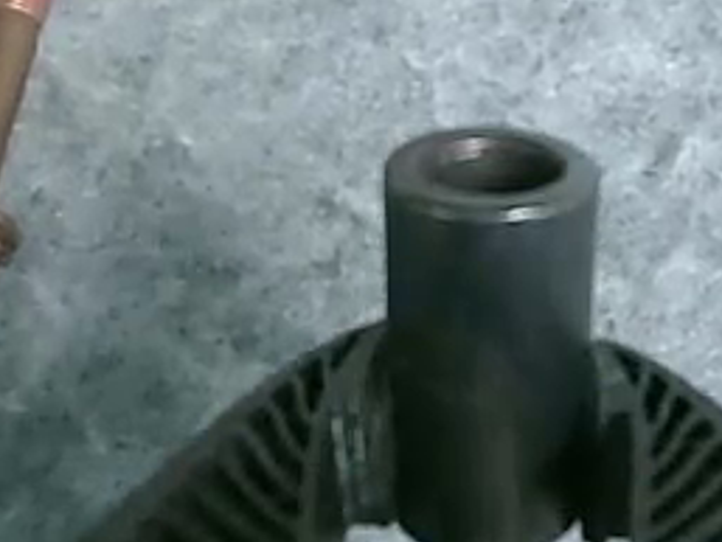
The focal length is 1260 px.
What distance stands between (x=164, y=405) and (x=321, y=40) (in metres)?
0.067

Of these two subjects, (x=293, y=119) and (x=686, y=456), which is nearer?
(x=686, y=456)

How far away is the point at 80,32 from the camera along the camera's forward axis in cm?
21.6

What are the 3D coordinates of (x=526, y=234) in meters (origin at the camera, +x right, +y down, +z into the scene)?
(0.014, -0.003, 0.111)

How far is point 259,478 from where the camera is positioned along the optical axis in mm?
109

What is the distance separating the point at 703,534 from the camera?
0.099 meters

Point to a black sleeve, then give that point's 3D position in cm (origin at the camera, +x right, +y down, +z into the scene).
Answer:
(487, 293), at (1.1, 0.2, 11.3)

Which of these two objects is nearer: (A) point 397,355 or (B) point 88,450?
(A) point 397,355

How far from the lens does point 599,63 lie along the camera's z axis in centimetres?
21.2

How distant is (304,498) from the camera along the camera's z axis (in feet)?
0.346

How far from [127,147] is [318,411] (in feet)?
0.329

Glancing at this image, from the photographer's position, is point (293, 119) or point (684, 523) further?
point (293, 119)

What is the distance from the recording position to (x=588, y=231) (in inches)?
4.52

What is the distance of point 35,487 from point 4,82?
2.45 inches

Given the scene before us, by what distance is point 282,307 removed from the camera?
193 millimetres

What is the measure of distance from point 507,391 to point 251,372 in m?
0.078

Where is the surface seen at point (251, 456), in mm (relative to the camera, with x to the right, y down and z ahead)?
(-9, 15, 111)

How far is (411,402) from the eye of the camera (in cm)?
12.1
